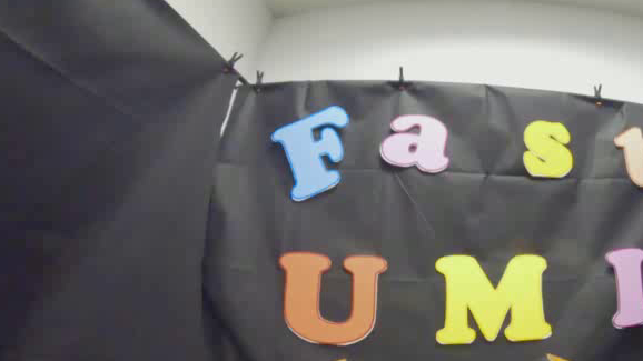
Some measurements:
<question>please estimate depth for the point at (x=179, y=267)
Tell me briefly.</question>
<answer>Close to 100.5 cm.</answer>
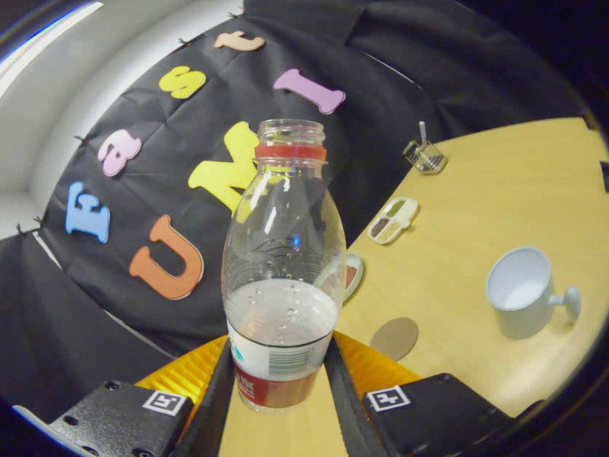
<question>please estimate depth for the round coaster at (x=393, y=337)
Tell me briefly.</question>
<answer>Close to 36.9 cm.</answer>
